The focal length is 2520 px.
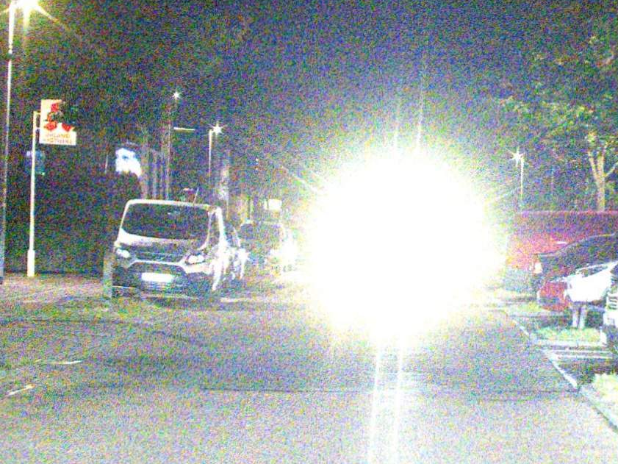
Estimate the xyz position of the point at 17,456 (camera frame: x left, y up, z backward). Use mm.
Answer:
(1916, -1465, -16689)

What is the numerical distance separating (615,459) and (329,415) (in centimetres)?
432

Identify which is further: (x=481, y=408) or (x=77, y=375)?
(x=77, y=375)

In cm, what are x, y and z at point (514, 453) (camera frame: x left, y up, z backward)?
(-140, -150, -1711)

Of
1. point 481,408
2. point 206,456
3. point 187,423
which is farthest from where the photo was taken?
point 481,408

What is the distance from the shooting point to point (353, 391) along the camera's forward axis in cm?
2414

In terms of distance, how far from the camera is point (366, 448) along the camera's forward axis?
17448 mm

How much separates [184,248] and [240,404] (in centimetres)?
2553

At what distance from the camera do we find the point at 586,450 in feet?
57.1

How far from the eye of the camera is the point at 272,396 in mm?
22865

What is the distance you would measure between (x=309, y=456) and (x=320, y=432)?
2103 millimetres

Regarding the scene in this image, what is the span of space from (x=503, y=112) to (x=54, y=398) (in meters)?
33.8

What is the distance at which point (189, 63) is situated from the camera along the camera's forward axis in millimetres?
41788

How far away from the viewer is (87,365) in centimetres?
2715

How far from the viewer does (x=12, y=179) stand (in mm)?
72585

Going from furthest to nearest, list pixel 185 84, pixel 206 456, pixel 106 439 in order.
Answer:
pixel 185 84 → pixel 106 439 → pixel 206 456

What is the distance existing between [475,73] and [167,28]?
26.6 meters

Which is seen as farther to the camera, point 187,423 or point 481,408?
point 481,408

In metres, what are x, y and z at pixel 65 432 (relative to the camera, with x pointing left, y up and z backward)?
(1.80, -1.47, -18.74)

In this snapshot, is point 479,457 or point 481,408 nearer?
point 479,457

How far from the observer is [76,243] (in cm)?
7357

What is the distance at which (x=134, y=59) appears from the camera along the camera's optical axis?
40.6 meters

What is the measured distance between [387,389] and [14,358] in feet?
17.9
